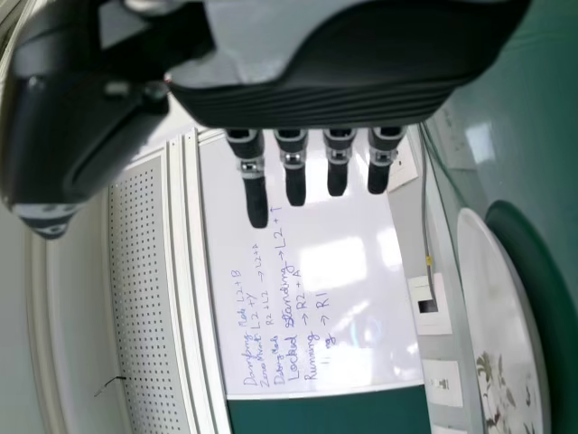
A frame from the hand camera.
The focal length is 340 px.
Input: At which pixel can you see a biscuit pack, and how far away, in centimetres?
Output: I'd need a view that shows the biscuit pack, and this one doesn't.
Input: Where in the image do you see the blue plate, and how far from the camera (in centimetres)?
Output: I don't see the blue plate anywhere in the frame.
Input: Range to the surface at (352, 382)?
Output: 66.6 cm
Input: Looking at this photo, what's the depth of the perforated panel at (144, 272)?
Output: 93.9 cm
